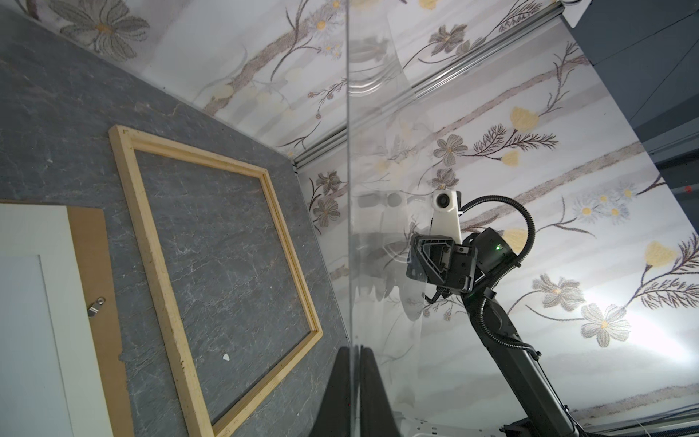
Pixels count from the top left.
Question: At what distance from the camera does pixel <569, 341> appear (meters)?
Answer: 0.665 m

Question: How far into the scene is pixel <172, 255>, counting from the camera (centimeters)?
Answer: 36.6 cm

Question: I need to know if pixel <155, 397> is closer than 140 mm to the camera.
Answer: No

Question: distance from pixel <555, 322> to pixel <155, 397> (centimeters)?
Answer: 88.4 cm

